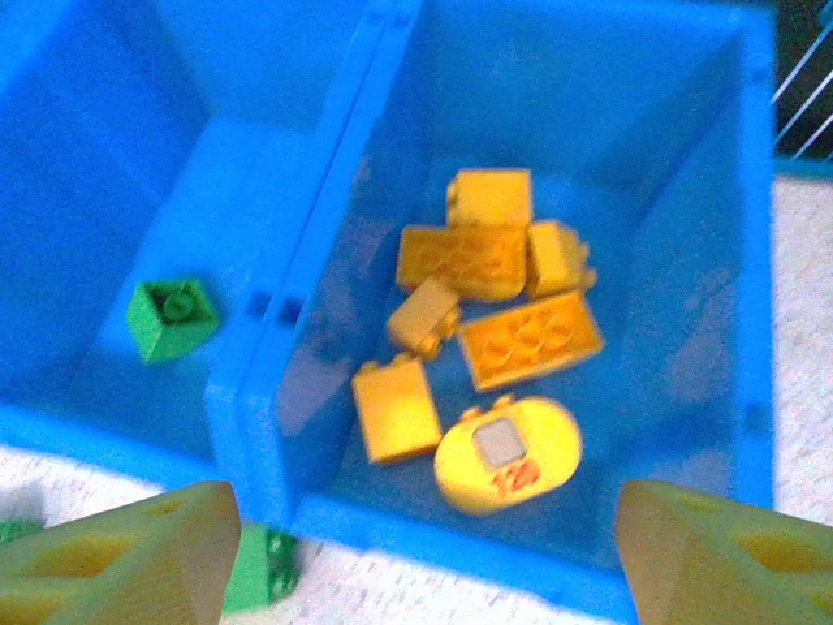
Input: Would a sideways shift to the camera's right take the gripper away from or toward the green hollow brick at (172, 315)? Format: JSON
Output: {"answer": "away from"}
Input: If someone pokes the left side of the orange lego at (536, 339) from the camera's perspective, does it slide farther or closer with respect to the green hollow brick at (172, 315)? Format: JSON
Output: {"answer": "farther"}
